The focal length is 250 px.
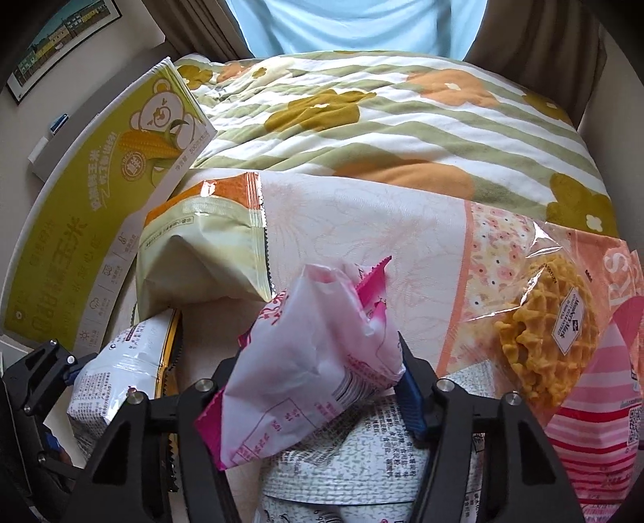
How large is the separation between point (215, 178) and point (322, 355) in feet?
0.72

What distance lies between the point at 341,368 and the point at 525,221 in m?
0.18

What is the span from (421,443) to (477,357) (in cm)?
6.6

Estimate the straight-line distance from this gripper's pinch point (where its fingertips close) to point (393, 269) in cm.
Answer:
5.6

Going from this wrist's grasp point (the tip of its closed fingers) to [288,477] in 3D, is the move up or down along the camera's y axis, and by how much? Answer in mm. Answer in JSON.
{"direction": "down", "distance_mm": 29}

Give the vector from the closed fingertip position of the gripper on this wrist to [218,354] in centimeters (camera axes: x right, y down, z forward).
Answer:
(-6.5, 1.3, 0.8)

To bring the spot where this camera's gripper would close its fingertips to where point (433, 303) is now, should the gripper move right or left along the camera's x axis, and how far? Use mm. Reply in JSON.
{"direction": "right", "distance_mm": 59}

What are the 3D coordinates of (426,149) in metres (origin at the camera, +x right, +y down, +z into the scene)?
(0.198, -0.236, 0.396)

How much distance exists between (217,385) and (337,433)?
0.05 meters

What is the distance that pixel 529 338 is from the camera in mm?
89

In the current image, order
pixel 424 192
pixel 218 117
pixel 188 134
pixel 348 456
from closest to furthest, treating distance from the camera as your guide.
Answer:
pixel 348 456
pixel 424 192
pixel 188 134
pixel 218 117

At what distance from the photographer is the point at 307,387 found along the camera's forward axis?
7.0 cm

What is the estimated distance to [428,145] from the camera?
0.40 metres

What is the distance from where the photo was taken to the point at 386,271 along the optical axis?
13.9cm

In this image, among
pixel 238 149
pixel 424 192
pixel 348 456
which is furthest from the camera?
pixel 238 149

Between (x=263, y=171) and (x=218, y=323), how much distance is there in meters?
0.14

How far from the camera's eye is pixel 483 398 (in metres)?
0.07

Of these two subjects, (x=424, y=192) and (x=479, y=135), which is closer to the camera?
(x=424, y=192)

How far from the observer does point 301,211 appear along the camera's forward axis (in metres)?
0.17

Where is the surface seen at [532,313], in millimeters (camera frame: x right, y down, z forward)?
(109, 20, 92)

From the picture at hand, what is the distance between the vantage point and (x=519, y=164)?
0.35 meters

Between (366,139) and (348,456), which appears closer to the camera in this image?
(348,456)

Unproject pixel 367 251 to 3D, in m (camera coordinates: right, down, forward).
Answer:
(0.027, -0.013, 0.147)

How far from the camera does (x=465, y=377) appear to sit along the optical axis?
10.0 centimetres

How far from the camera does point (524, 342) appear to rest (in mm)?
91

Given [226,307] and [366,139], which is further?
[366,139]

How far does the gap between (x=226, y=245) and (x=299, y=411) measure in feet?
0.28
